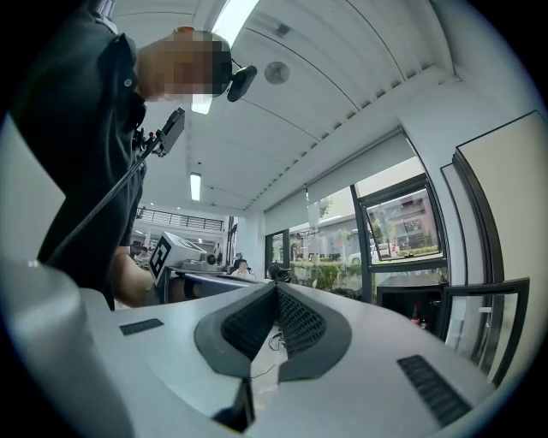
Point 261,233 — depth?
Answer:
3.64 m
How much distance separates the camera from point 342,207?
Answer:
1.80 m
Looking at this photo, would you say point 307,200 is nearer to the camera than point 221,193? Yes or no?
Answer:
yes
